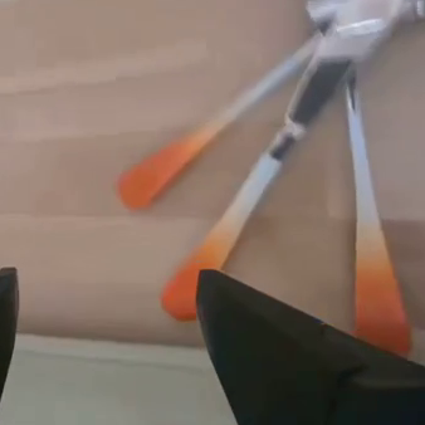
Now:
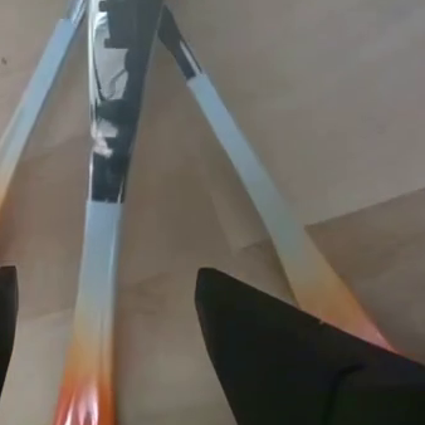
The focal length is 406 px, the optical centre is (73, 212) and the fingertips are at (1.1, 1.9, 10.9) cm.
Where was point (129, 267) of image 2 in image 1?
[266, 205]
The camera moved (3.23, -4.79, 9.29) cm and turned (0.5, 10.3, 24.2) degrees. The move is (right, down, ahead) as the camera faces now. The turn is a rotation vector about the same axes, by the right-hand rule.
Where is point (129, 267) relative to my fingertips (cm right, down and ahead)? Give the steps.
In image 1: (266, 205)
Lens distortion: small
Without the rotation = (266, 205) rotated by (-0.5, -10.3, -24.2) degrees = (167, 150)
Shift in y = 150 - 267 = -117 px
Pixels from centre = 150 - 212 = -62 px
Depth = (focal length * move down - pixels from centre * move ahead) / shift = (406 * (-4.79) - (-62) * 9.29) / (-117) = (-1944.74 - (-575.98)) / (-117) = -1368.76 / (-117) = 11.7 cm
Right of the camera = (x - centre x) * depth / focal length = (129 - 73) * 11.7 / 406 = 1.6 cm
Down from the camera = (y - centre y) * depth / focal length = (267 - 212) * 11.7 / 406 = 1.6 cm
Offset = (right, down, depth) - fingertips = (1.6, 1.6, 11.7) - (1.1, 1.9, 10.9) = (0.5, -0.3, 0.8) cm
Would closing now pinch that exact spot? maybe
